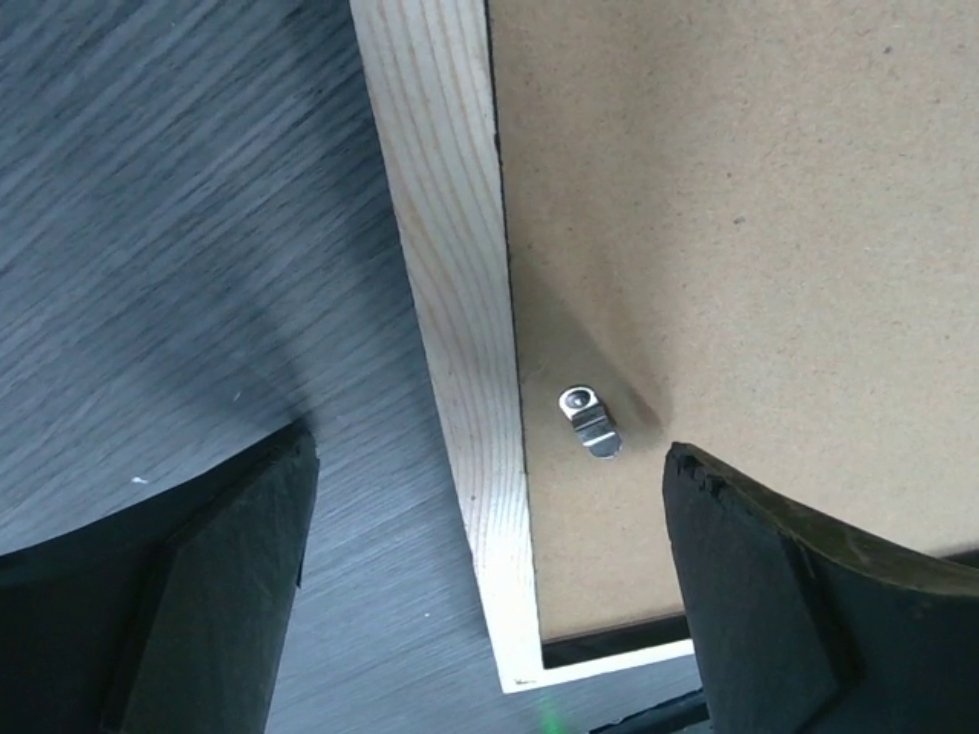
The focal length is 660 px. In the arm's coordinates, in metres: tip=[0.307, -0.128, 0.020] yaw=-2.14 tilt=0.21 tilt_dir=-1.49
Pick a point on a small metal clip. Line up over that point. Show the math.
Small metal clip: at (583, 409)
Spot straight below the gripper: (490, 449)
Error right in the picture ≈ 0.020 m
Error up in the picture ≈ 0.012 m
Picture right, in the arm's axes = (cos(yaw), sin(yaw)) = (cos(-2.14), sin(-2.14)) = (-0.539, -0.842)
Picture up, in the arm's axes = (-sin(yaw), cos(yaw)) = (0.842, -0.539)
Move = error right · picture right + error up · picture up = 0.020 · (-0.539, -0.842) + 0.012 · (0.842, -0.539) = (-0.001, -0.023) m
Target = tip + move = (0.307, -0.128) + (-0.001, -0.023) = (0.306, -0.151) m
Length of the move = √((-0.001)² + (-0.023)²) = 0.023 m
Lined up before moving (within 0.02 m)? 0.023 ≥ 0.02, so no
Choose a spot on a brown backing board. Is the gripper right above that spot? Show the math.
Brown backing board: at (831, 184)
Spot straight below the gripper: (490, 449)
Error right in the picture ≈ 0.059 m
Error up in the picture ≈ 0.062 m
Picture right, in the arm's axes = (cos(yaw), sin(yaw)) = (cos(-2.14), sin(-2.14)) = (-0.539, -0.842)
Picture up, in the arm's axes = (-sin(yaw), cos(yaw)) = (0.842, -0.539)
Move = error right · picture right + error up · picture up = 0.059 · (-0.539, -0.842) + 0.062 · (0.842, -0.539) = (0.020, -0.083) m
Target = tip + move = (0.307, -0.128) + (0.020, -0.083) = (0.327, -0.211) m
Length of the move = √(0.020² + (-0.083)²) = 0.085 m
Lined up (within 0.02 m)? 0.085 ≥ 0.02, so no
